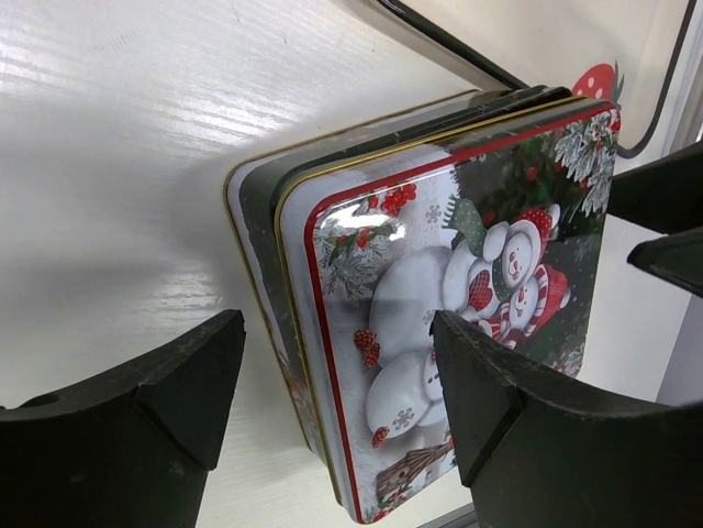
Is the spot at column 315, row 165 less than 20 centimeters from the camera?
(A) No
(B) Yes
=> (B) Yes
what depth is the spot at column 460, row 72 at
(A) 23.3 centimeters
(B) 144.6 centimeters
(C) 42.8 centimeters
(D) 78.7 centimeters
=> (A) 23.3 centimeters
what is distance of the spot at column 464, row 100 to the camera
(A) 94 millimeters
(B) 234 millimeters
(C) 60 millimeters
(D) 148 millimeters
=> (B) 234 millimeters
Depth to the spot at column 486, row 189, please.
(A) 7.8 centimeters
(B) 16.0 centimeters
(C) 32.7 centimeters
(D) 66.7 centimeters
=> (B) 16.0 centimeters
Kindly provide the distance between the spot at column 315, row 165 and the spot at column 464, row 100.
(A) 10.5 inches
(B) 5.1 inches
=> (B) 5.1 inches
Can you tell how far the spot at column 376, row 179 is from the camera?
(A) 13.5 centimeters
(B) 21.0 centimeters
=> (A) 13.5 centimeters
